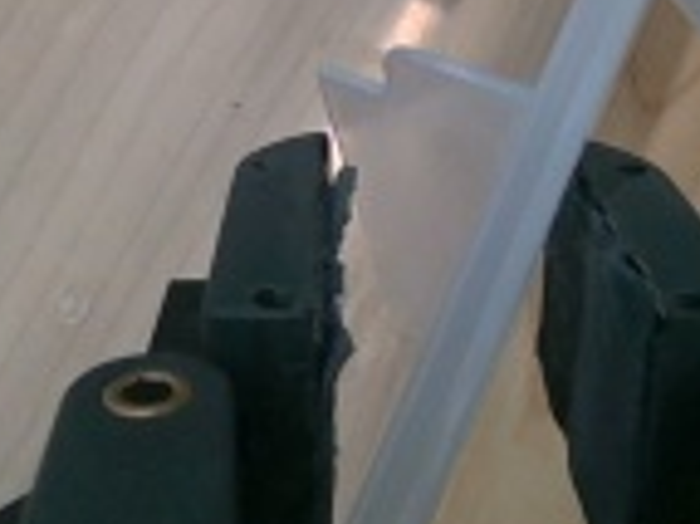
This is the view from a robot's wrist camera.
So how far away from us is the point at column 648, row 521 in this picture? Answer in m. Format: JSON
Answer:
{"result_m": 0.077}
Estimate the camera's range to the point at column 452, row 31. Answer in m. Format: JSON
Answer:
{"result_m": 0.194}
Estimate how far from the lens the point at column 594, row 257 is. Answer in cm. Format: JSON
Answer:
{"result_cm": 8.6}
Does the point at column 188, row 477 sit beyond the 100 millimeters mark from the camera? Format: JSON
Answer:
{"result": false}
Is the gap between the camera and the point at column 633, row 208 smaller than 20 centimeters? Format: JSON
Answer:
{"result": true}
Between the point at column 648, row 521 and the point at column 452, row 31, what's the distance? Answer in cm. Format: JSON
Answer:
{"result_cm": 13.1}
